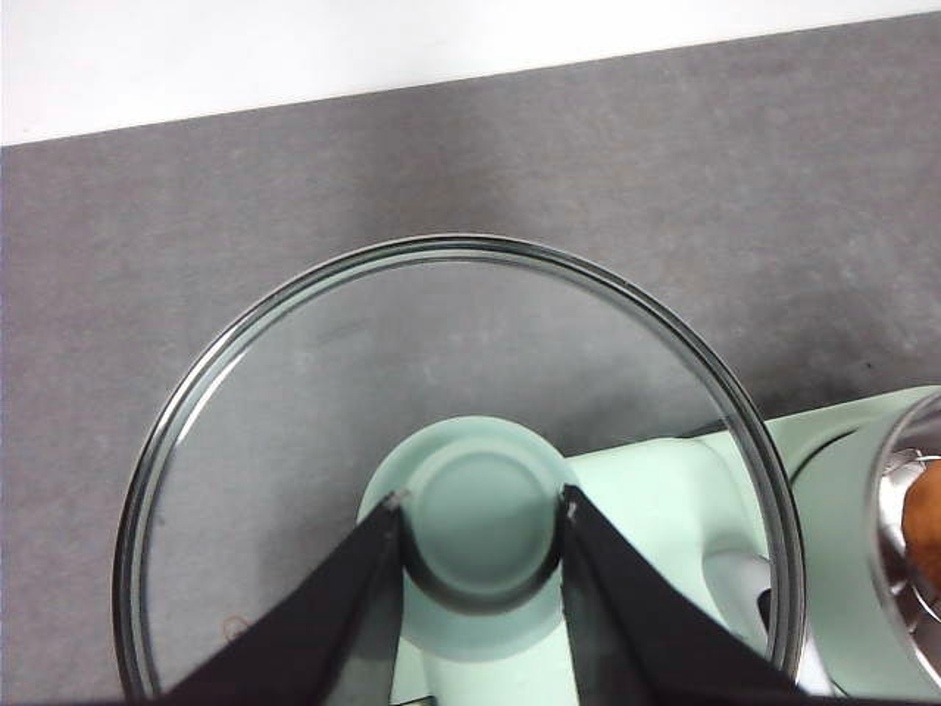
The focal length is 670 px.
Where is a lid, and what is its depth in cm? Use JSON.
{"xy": [563, 375], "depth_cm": 43.5}
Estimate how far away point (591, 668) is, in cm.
10.0
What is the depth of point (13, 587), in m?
0.38
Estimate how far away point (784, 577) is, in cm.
16.4
